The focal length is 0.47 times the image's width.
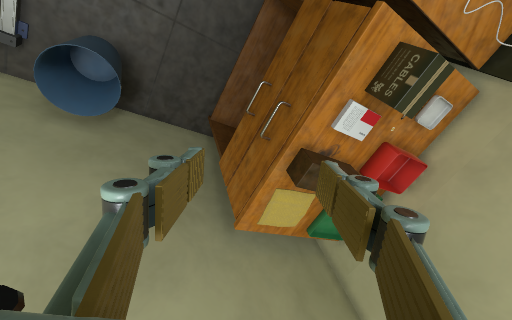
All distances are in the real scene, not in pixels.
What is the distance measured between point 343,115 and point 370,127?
4.39 inches

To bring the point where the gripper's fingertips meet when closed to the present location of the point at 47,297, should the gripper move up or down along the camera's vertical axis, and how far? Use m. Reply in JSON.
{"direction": "down", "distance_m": 0.276}

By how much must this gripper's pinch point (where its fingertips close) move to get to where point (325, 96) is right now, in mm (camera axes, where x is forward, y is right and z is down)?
(420, 167, -172)

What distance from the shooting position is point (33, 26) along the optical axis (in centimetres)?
99.7

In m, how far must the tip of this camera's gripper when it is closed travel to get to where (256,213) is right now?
0.628

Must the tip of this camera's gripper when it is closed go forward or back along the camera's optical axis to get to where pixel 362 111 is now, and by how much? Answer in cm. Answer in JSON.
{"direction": "forward", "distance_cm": 46.2}

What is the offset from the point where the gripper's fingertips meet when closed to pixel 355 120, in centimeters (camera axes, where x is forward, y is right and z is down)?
(47.4, 26.2, -12.2)

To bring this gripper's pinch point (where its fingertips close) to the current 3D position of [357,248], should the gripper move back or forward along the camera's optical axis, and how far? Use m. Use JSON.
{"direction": "back", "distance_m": 0.065}

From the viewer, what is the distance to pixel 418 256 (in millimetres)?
91

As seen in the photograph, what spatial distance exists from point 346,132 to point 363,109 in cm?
7.3

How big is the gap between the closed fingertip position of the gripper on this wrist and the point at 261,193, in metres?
0.566

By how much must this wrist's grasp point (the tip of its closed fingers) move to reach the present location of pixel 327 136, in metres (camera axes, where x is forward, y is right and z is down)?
(0.500, 0.195, -0.081)

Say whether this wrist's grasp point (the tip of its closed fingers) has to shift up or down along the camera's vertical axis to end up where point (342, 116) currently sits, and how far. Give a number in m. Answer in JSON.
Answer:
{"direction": "up", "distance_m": 0.129}

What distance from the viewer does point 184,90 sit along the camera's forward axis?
1315mm

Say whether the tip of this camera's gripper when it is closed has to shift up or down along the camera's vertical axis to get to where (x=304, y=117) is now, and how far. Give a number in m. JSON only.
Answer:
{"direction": "up", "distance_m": 0.127}

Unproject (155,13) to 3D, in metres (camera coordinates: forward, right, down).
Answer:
(1.086, -0.434, -0.633)

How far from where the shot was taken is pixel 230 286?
2.511ft

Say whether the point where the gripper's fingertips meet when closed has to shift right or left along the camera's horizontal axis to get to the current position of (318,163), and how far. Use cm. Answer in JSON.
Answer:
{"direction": "right", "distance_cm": 15.8}

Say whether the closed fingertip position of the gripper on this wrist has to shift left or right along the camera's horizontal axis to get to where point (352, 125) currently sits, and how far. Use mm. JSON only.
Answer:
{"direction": "right", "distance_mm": 257}

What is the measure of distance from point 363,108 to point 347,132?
0.074m
